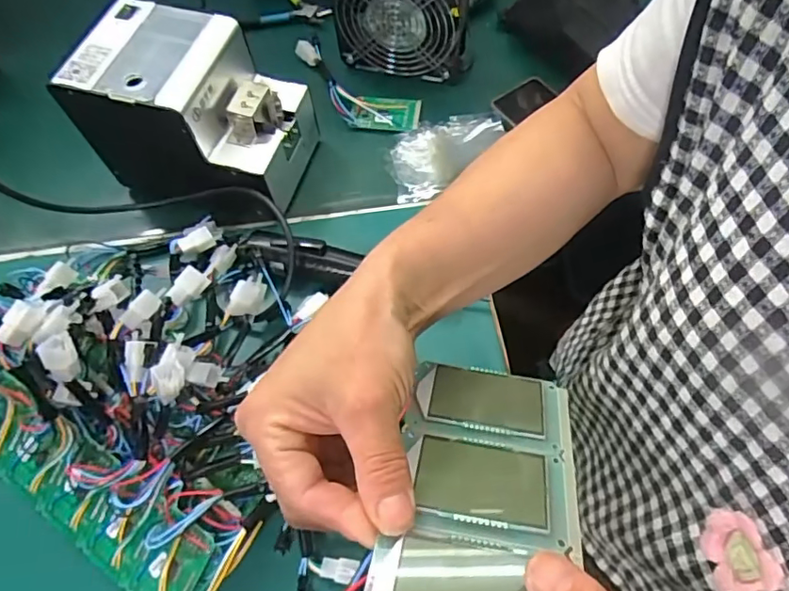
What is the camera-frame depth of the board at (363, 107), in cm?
65.2
